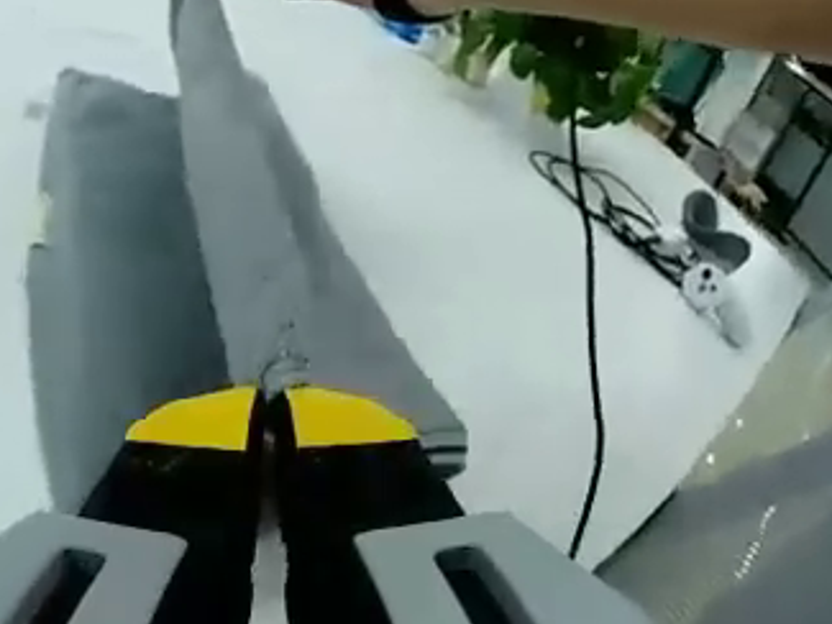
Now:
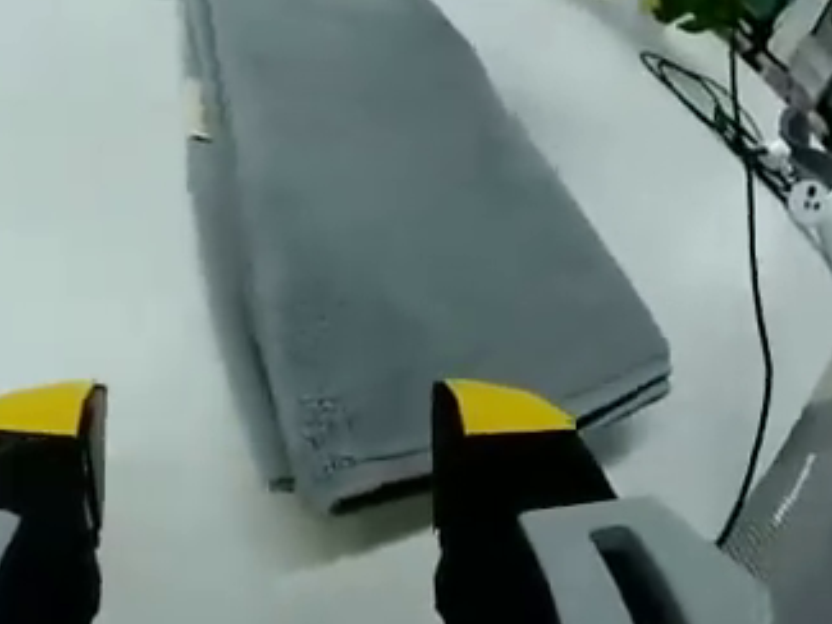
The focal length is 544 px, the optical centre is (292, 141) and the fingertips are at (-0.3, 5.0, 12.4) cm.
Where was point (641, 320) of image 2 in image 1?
[434, 406]
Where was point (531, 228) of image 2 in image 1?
[325, 324]
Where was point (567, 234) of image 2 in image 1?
[362, 330]
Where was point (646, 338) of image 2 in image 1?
[438, 417]
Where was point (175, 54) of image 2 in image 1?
[36, 172]
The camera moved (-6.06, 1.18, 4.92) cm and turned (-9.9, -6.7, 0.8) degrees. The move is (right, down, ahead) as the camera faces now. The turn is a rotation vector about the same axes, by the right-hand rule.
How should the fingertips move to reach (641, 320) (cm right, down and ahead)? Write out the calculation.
Same point in image 1: (434, 406)
Lens distortion: too large to triangulate
Depth ≈ 18.8 cm
Right of the camera ≈ 14.9 cm
Down from the camera ≈ 7.7 cm
Offset = (right, down, depth) - fingertips = (14.9, 7.7, 18.8) - (-0.3, 5.0, 12.4) = (15.2, 2.7, 6.4) cm
Between the fingers? no
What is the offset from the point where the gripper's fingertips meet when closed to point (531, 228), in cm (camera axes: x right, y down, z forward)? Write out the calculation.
Same point in image 1: (325, 324)
Lens distortion: too large to triangulate
Depth ≈ 21.9 cm
Right of the camera ≈ 10.4 cm
Down from the camera ≈ 3.8 cm
Offset = (right, down, depth) - fingertips = (10.4, 3.8, 21.9) - (-0.3, 5.0, 12.4) = (10.7, -1.2, 9.5) cm
Between the fingers? no
